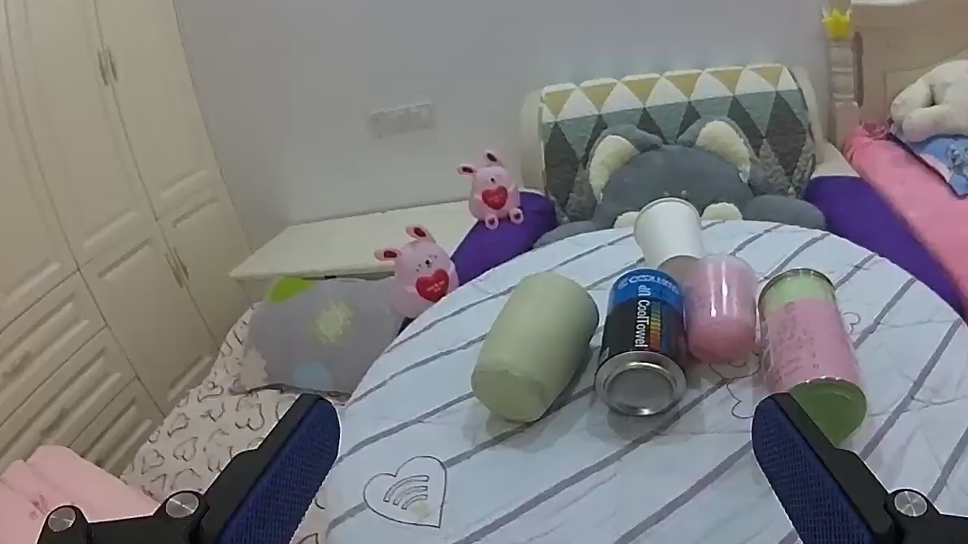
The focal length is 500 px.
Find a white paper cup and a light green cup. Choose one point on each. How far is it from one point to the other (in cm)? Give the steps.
White paper cup: pixel (668, 226), depth ~ 47.1 cm
Light green cup: pixel (537, 343), depth ~ 35.2 cm
Difference in the image plane ~ 15.3 cm
Depth difference = 47.1 - 35.2 = 11.9 cm
Straight-line distance = sqrt(difference in the image plane**2 + depth difference**2) = sqrt(15.3**2 + 11.9**2) = 19.4 cm
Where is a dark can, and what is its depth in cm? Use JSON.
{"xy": [641, 358], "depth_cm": 31.7}
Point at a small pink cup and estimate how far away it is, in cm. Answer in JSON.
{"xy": [717, 285], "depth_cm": 37.2}
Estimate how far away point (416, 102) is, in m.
1.409
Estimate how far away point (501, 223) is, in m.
1.048
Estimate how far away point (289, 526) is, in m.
0.079
